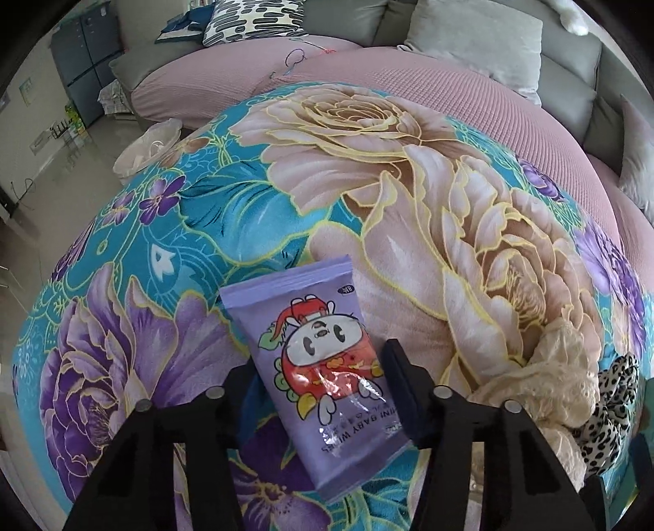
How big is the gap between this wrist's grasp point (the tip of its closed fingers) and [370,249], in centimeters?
5.8

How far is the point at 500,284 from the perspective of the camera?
0.132 m

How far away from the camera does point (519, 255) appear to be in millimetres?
143

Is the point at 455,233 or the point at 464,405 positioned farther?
the point at 455,233

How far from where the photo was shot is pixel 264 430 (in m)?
0.101

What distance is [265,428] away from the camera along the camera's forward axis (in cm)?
10.1

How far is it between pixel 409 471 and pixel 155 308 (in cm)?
16.6

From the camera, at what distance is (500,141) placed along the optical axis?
22.9 centimetres

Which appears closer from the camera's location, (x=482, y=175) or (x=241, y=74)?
(x=482, y=175)

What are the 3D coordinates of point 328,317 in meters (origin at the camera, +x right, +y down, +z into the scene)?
(0.001, 0.015, 0.102)

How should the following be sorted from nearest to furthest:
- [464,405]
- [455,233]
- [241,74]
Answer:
[464,405] → [455,233] → [241,74]

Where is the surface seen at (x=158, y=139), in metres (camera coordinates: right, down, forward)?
(-0.511, -0.431, 0.548)

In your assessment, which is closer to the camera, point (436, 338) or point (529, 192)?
point (436, 338)

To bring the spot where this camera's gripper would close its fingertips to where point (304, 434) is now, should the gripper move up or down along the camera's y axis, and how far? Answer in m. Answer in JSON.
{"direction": "down", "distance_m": 0.025}

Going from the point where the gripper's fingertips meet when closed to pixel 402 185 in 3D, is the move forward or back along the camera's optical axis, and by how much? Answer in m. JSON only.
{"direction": "forward", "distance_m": 0.030}

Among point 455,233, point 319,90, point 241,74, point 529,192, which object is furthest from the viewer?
point 241,74

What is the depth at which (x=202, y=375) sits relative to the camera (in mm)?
112

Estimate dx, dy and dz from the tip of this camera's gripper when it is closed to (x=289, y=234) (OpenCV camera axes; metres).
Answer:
(-0.021, -0.061, 0.009)

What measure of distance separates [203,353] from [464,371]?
0.139m

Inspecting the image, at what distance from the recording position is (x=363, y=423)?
87 millimetres

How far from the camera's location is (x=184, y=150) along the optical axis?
0.612ft

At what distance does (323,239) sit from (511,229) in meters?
0.145

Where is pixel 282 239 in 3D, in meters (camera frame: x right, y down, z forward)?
(-0.025, -0.023, 0.139)

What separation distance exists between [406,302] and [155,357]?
0.143 m

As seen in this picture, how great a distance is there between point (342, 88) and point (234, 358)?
318 mm

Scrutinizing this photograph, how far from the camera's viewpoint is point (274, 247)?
138 millimetres

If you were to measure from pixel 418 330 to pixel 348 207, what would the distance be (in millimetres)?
82
